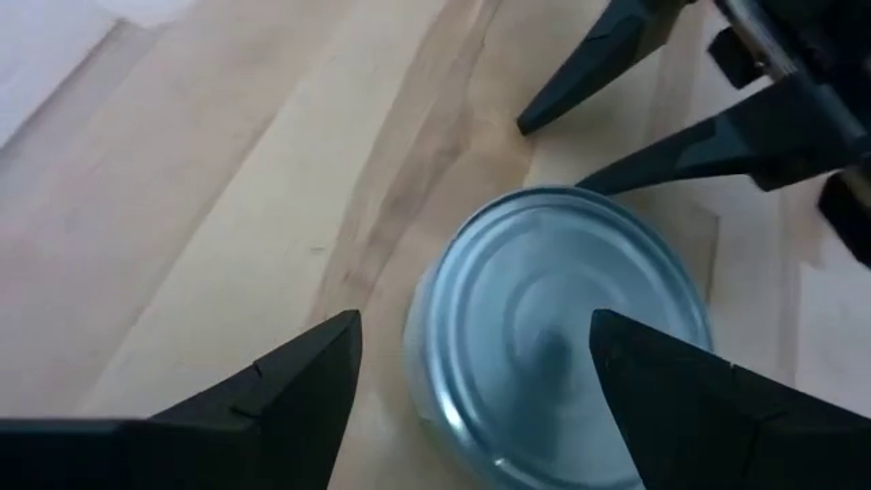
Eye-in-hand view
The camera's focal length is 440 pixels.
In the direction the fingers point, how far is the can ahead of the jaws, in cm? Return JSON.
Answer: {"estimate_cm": 1.6}
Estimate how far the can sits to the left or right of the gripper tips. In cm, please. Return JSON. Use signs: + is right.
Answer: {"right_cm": 2.0}
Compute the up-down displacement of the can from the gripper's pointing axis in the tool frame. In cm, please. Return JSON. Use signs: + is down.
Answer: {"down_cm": -1.2}
